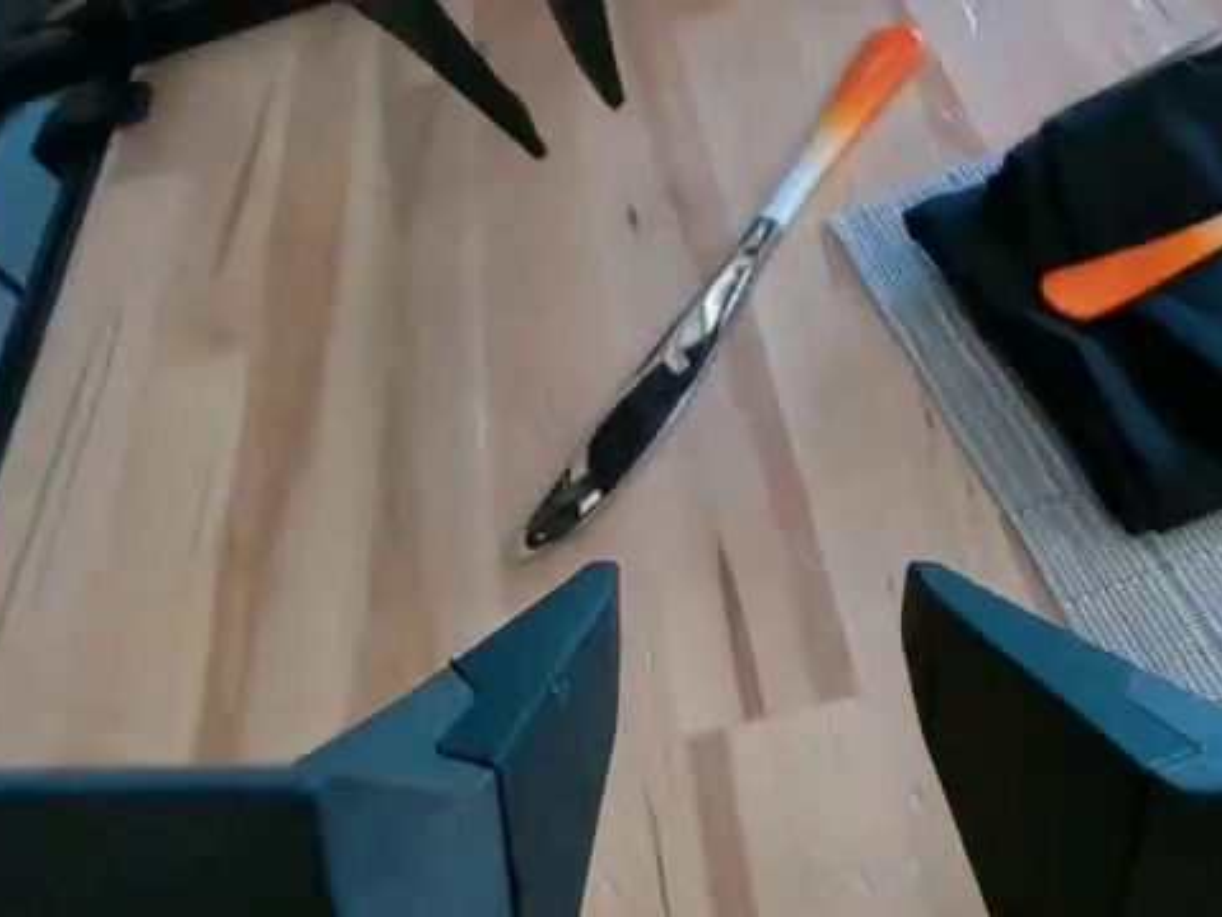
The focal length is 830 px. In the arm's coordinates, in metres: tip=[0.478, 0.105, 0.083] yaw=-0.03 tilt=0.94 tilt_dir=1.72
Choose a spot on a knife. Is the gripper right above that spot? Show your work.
Knife: at (698, 332)
Spot straight below the gripper: (840, 752)
Error right in the image ≈ -0.032 m
Error up in the image ≈ 0.124 m
Image right, in the arm's axes = (cos(yaw), sin(yaw)) = (cos(-0.03), sin(-0.03)) = (1.000, -0.030)
Image up, in the arm's axes = (-sin(yaw), cos(yaw)) = (0.030, 1.000)
Move = error right * image right + error up * image up = -0.032 * (1.000, -0.030) + 0.124 * (0.030, 1.000) = (-0.028, 0.125) m
Goal = tip + move = (0.478, 0.105) + (-0.028, 0.125) = (0.450, 0.230) m
Length of the move = sqrt((-0.028)^2 + 0.125^2) = 0.128 m
Lined up (within 0.02 m)? 0.128 >= 0.02, so no
